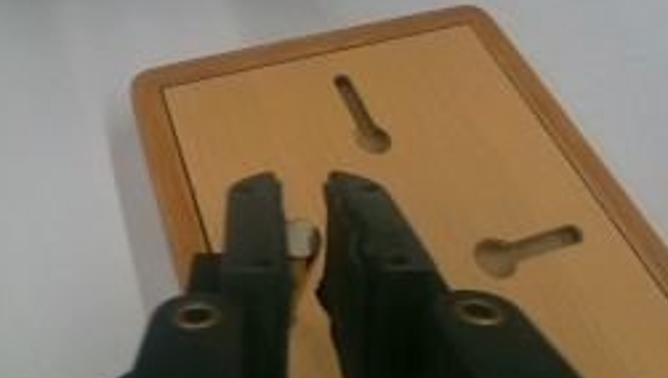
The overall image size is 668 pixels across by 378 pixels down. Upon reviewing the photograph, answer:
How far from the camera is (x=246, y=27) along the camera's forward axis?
210 mm

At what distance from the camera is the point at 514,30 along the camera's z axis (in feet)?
0.749

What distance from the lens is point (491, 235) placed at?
0.158 meters

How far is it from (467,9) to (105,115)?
0.413 feet

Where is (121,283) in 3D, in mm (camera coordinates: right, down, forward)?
(-59, 26, 154)

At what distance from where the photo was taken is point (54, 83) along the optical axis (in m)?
0.184

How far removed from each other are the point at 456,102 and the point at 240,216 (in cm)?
11.0

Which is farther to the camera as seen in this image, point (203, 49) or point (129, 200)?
point (203, 49)

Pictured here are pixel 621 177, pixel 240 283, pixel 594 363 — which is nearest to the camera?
pixel 240 283

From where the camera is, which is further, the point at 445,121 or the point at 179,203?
the point at 445,121

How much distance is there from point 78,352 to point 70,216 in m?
0.040

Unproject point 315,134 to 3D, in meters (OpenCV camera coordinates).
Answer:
(-0.006, -0.016, 0.166)

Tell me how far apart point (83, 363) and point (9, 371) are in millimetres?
19

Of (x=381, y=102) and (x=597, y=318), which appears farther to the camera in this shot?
(x=381, y=102)

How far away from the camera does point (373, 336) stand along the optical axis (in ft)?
0.247

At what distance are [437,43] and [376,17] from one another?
4.1 centimetres

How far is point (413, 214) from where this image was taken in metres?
0.157

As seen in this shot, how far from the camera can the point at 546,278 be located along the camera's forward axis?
153 mm

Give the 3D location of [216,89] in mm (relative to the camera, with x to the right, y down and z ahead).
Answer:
(-35, -30, 169)

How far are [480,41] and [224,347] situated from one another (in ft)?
0.521

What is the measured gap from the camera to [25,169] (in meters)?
0.167

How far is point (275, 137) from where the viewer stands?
0.532 feet

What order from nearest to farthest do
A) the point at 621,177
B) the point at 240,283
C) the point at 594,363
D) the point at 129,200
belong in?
the point at 240,283 < the point at 594,363 < the point at 129,200 < the point at 621,177
